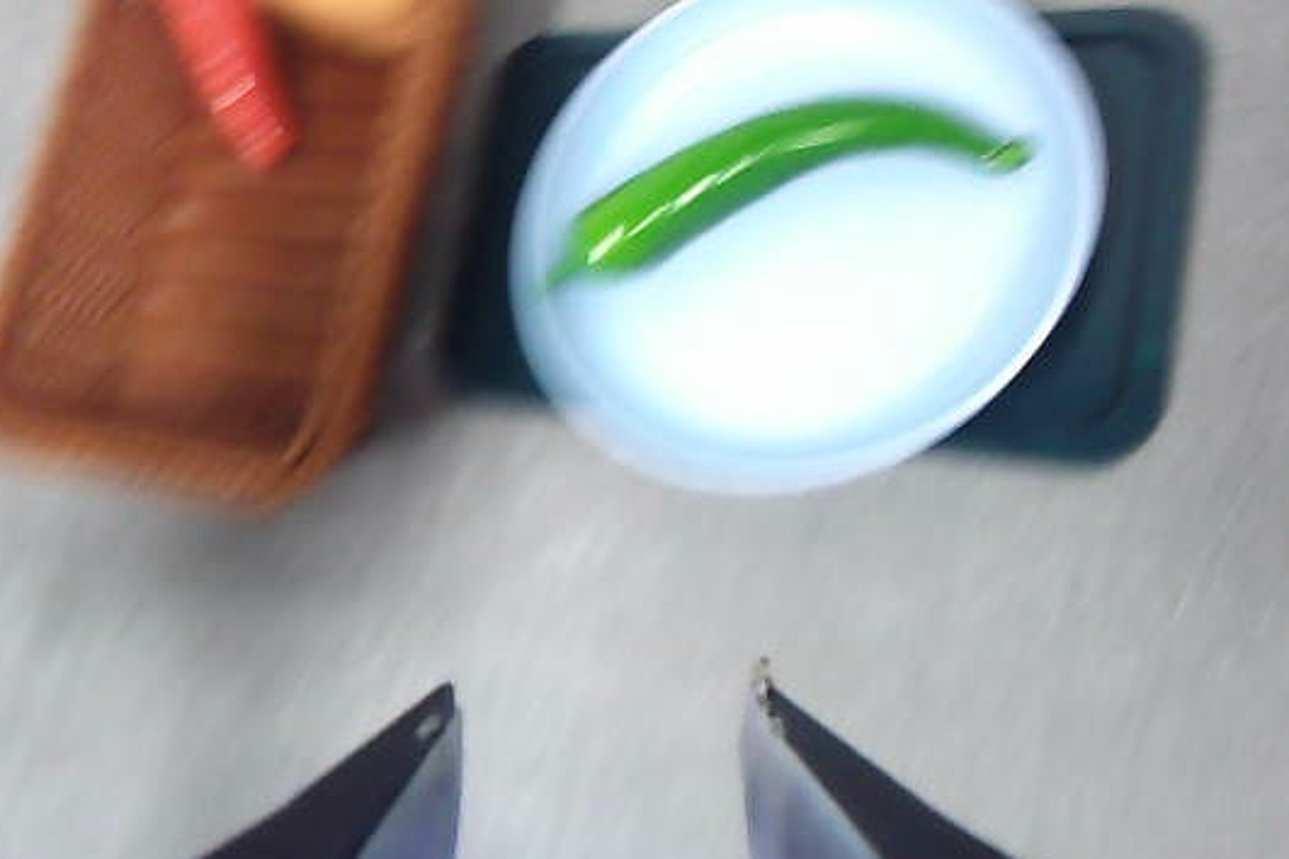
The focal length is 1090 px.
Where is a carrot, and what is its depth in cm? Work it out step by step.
Pixel: (209, 32)
Endpoints: (180, 51), (256, 15)
Size in the image = sqrt((256 - 180)**2 + (51 - 15)**2) = 84 px
Real size ~ 3.6 cm
Distance from the camera = focal length * real size / size in the image = 1090 * 3.6 / 84 = 46.7 cm
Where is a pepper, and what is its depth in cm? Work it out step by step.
Pixel: (668, 202)
Endpoints: (574, 224), (967, 122)
Size in the image = sqrt((967 - 574)**2 + (224 - 122)**2) = 406 px
Real size ~ 14.0 cm
Distance from the camera = focal length * real size / size in the image = 1090 * 14.0 / 406 = 37.6 cm
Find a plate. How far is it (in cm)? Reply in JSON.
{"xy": [831, 328], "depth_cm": 39.0}
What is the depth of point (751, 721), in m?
0.13
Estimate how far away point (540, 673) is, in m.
0.41
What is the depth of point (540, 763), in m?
0.40
